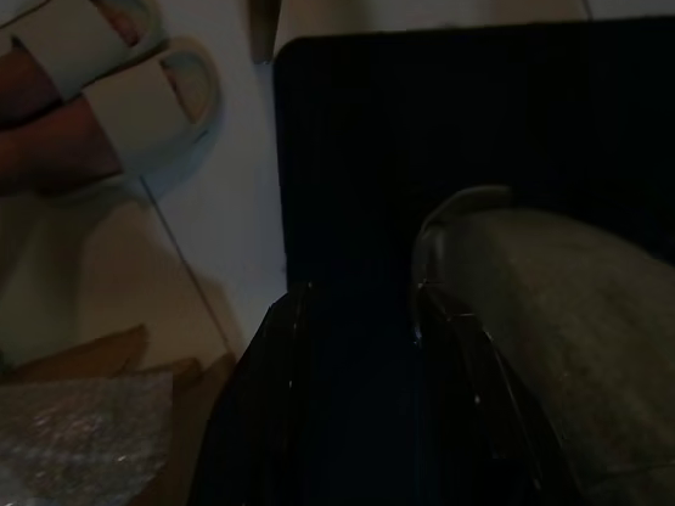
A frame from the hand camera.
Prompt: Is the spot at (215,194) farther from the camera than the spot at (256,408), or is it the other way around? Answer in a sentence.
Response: The spot at (215,194) lies farther out.

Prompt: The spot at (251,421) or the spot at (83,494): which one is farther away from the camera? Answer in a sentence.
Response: The spot at (83,494), it's more distant.

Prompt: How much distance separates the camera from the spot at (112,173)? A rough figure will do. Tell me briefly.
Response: Approximately 564 millimeters.

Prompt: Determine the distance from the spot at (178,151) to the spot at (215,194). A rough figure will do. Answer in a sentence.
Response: I get 69 millimeters.

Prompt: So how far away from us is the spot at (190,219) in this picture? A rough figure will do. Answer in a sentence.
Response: It's about 623 millimeters away.

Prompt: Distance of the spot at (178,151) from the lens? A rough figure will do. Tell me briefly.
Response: 582 millimeters, roughly.

